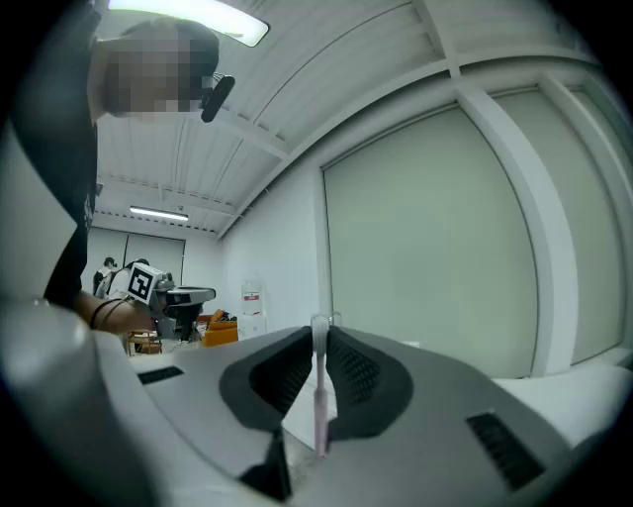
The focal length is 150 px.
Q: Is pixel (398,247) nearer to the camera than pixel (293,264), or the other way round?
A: pixel (398,247)
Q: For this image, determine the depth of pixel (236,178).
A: about 2.11 m
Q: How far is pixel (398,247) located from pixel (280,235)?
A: about 1.32 m
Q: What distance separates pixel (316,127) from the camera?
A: about 1.32 m
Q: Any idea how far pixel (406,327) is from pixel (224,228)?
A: about 4.28 m
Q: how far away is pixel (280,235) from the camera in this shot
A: about 1.80 m
